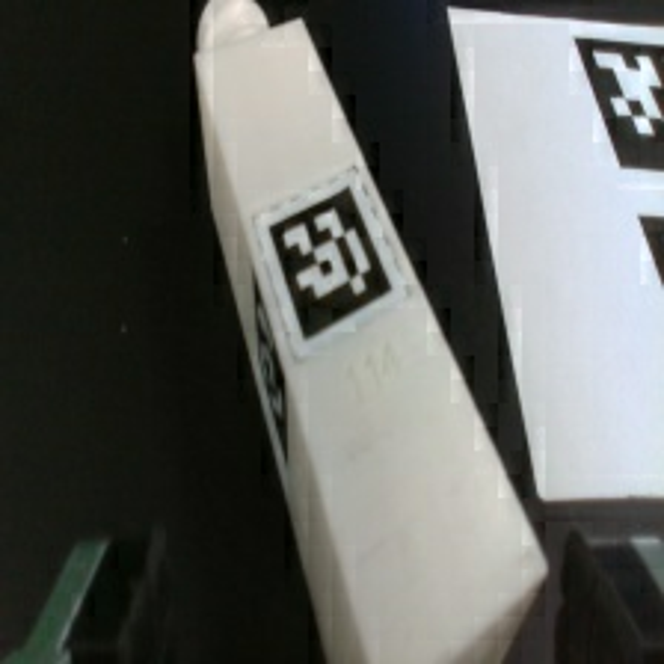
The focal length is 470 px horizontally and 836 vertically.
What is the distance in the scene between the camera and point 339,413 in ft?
0.276

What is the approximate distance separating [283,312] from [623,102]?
159 mm

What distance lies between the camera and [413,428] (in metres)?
0.083

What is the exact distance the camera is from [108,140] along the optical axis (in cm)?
16.0

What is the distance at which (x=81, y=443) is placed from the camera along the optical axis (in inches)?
4.53

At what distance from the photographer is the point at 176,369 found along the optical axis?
4.91 inches

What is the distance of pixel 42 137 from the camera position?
0.159 meters

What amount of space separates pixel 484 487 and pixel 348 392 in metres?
0.025

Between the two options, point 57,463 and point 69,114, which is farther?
point 69,114

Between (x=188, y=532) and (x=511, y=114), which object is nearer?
(x=188, y=532)

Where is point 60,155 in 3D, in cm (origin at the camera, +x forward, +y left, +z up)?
(15.6, 9.1, 3.2)

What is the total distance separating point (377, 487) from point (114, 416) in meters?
0.074

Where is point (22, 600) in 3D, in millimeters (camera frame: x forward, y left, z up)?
(100, 67, -33)

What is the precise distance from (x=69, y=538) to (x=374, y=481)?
73 mm

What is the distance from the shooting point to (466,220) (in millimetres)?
152

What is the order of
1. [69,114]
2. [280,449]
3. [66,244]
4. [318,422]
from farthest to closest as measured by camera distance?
[69,114] → [66,244] → [280,449] → [318,422]

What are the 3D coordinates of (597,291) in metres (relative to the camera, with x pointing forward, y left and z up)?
(0.142, -0.079, 0.006)

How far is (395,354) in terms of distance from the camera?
8.9 cm

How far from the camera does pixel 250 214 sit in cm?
10.3

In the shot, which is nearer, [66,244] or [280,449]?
[280,449]

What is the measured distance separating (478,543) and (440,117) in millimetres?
118

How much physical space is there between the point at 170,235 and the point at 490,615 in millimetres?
111

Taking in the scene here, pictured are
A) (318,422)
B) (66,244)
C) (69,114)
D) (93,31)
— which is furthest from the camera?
(93,31)
